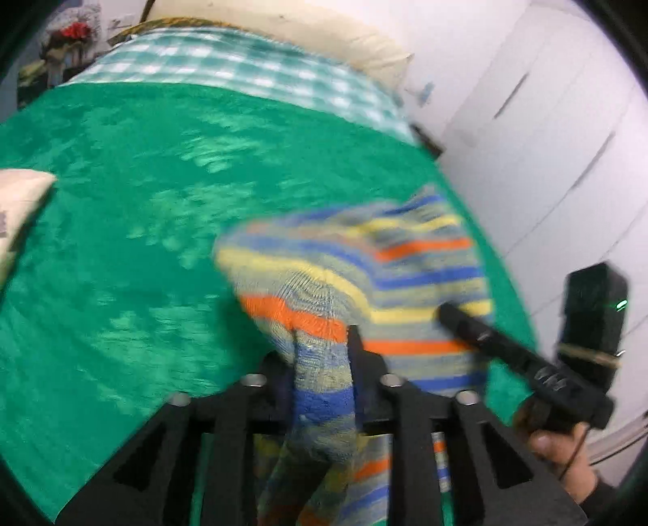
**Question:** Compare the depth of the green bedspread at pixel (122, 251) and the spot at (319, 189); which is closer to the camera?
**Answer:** Should be the green bedspread at pixel (122, 251).

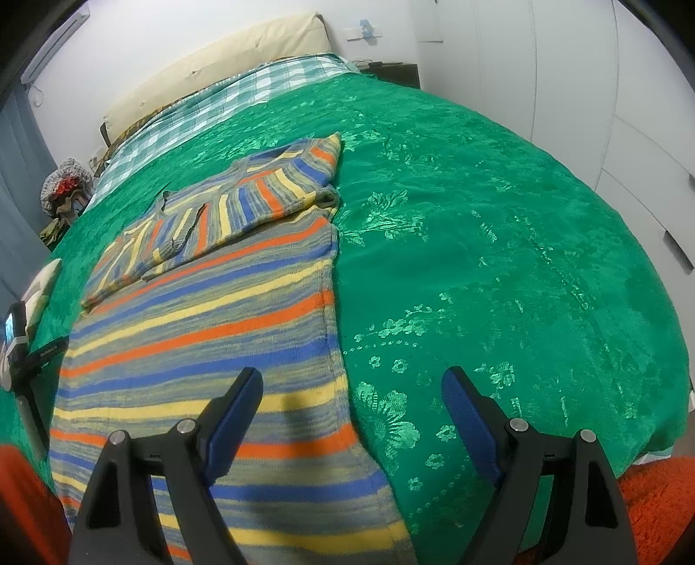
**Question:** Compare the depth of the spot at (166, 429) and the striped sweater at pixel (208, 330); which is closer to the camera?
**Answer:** Should be the spot at (166, 429).

